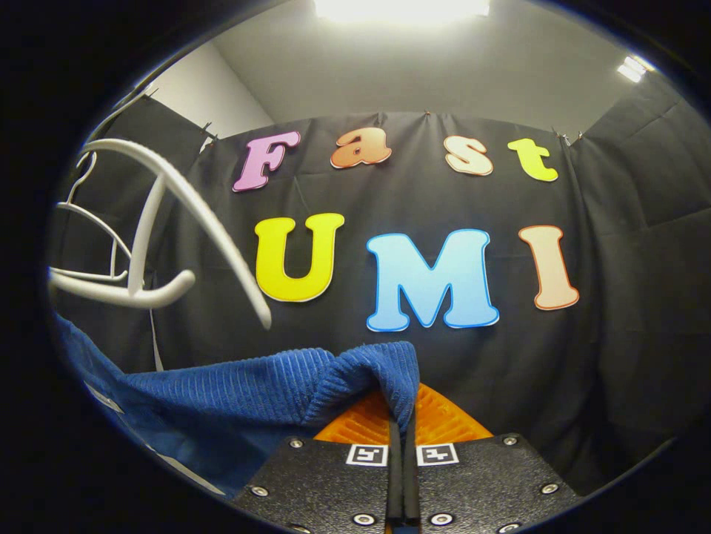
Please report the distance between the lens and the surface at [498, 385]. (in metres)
0.476 metres

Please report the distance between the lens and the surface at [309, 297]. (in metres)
0.649 metres

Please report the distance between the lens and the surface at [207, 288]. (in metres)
0.708 metres

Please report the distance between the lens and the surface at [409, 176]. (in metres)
0.700 metres

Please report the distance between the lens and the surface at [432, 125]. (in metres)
0.769 metres

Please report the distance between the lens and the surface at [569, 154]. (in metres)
0.611 metres

